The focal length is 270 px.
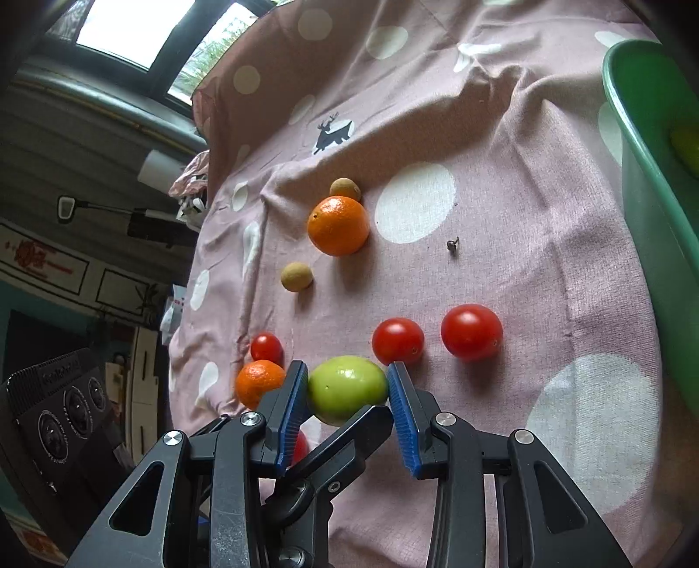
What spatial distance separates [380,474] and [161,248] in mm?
2105

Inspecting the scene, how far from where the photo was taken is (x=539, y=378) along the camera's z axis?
0.092 m

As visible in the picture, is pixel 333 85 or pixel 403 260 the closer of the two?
pixel 403 260

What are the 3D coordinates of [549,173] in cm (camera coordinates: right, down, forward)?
(10.5, -6.6, 9.9)

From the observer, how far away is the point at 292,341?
8.71 inches

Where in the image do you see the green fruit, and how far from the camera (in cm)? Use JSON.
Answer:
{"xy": [347, 389], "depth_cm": 10.5}

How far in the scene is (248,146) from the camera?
490 mm

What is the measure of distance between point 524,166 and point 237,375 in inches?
9.57

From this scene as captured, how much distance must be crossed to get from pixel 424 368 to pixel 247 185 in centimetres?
37.5

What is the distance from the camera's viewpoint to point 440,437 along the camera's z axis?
0.232 ft

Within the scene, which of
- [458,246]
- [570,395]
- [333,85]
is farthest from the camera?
[333,85]

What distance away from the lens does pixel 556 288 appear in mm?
93

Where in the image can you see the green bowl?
(647, 144)

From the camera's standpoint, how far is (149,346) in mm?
1620

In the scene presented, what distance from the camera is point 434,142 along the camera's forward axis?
0.557ft

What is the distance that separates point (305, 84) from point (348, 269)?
1.336ft

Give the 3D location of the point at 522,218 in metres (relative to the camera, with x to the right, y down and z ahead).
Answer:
(0.094, -0.044, 0.119)

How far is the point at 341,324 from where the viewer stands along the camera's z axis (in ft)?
0.629

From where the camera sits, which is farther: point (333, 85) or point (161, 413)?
point (161, 413)
